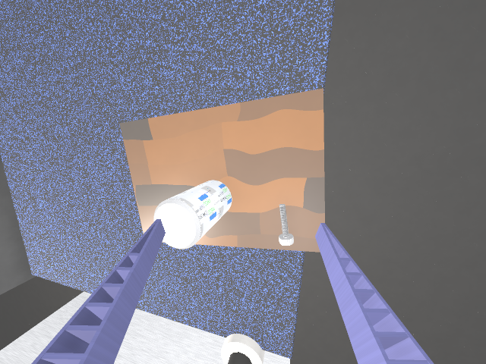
If you want to line up with the bolt, is it a left or a right move?
=> Right.
How far does the hand have to reach forward to get level with the can? No need to be exact.
=> 6 centimetres.
What is the lateral distance, with direction, from the gripper tips to the can? No need to be exact.
=> Left: 6 centimetres.
Is the gripper currently to the right of the surface at (265, 158), so that it must move left?
=> No.
Is it the surface at (241, 21) or the surface at (263, 271) that's closer to the gripper fingers?
=> The surface at (263, 271).
